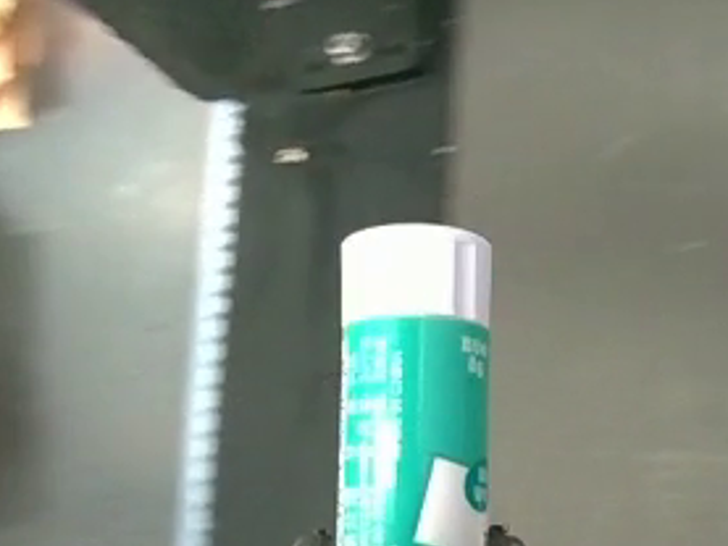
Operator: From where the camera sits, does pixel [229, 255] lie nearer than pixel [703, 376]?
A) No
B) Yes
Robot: A)
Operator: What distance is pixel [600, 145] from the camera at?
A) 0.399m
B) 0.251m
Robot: A)
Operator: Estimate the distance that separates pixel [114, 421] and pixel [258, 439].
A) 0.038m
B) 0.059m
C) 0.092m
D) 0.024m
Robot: C)
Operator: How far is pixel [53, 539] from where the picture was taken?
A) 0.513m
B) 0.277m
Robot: A)
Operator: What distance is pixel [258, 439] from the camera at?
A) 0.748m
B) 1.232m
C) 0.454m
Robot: C)
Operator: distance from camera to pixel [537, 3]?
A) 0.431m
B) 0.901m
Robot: A)
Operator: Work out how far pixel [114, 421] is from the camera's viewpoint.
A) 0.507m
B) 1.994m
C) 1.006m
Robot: A)
